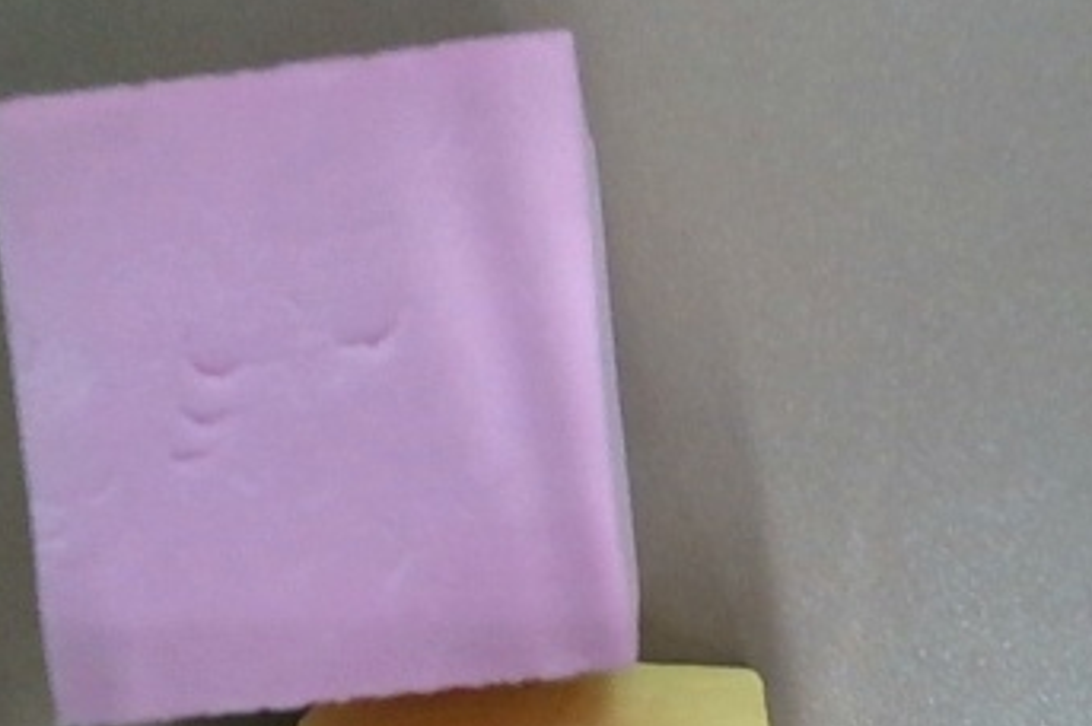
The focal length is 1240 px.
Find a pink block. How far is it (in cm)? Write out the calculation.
Position in the image: (316, 361)
Opposite edges: (280, 73), (353, 696)
Size in the image = √((353 − 280)² + (696 − 73)²) = 627 px
Physical size ≈ 6.3 cm
Distance from the camera = focal length × physical size / size in the image = 1240 × 6.3 / 627 = 12.5 cm
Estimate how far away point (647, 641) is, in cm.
18.2
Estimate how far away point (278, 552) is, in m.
0.124
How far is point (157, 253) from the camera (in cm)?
12.4
